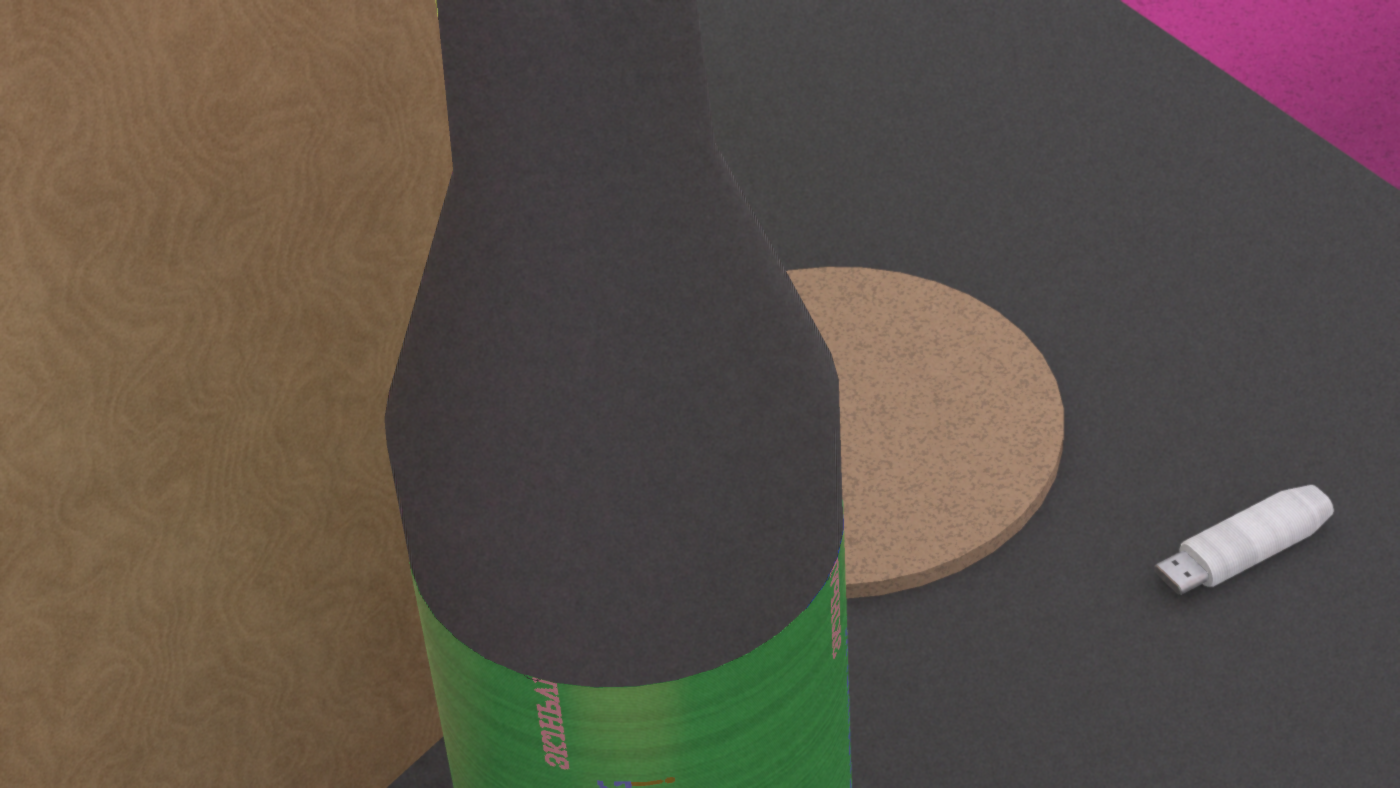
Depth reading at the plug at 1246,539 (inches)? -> ~19.3 inches
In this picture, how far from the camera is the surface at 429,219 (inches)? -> ~16.1 inches
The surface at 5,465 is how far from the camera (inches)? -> ~14.1 inches
